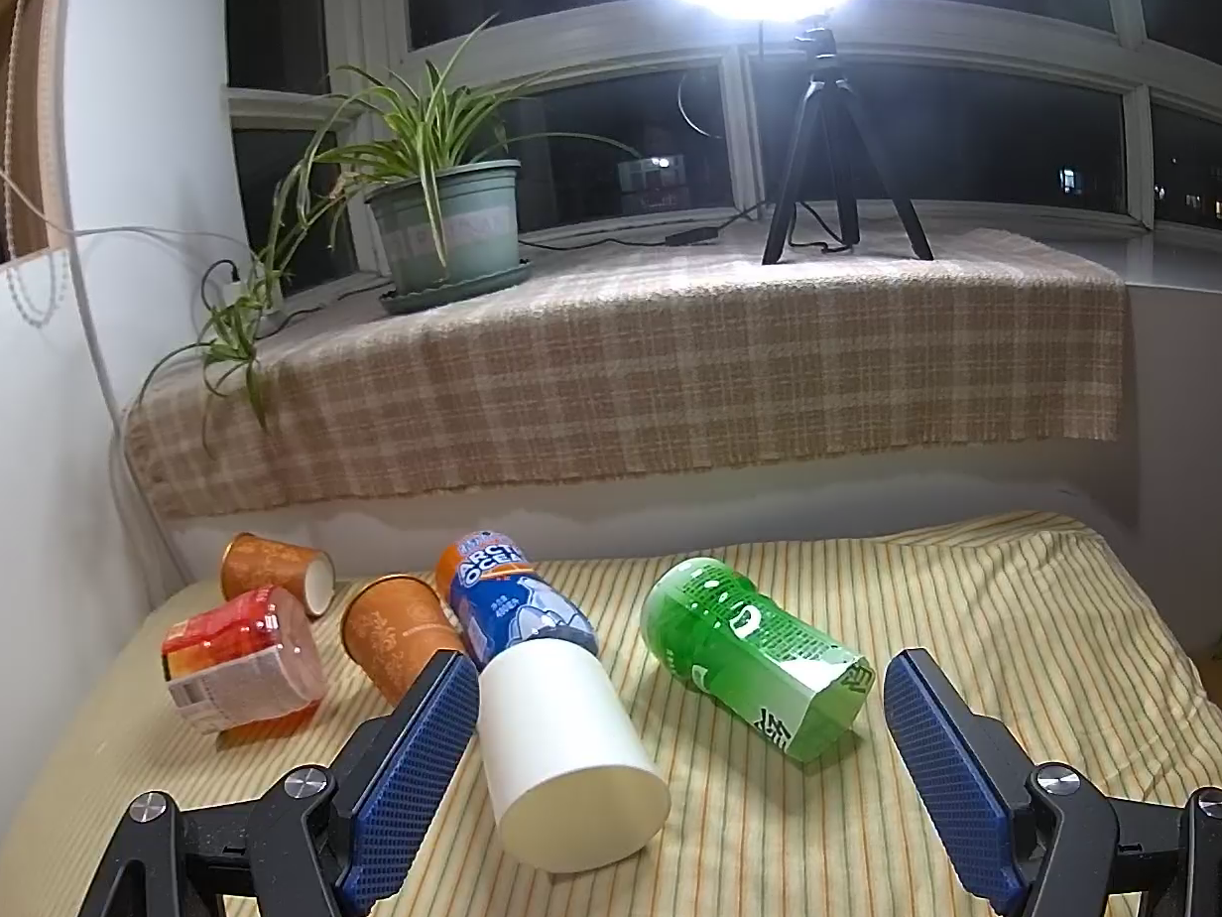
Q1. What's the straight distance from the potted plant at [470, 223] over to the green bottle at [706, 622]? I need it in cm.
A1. 38.5

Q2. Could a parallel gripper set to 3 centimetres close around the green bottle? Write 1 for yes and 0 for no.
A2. 0

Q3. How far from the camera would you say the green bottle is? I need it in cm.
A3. 29.7

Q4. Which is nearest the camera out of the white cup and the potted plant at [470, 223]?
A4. white cup

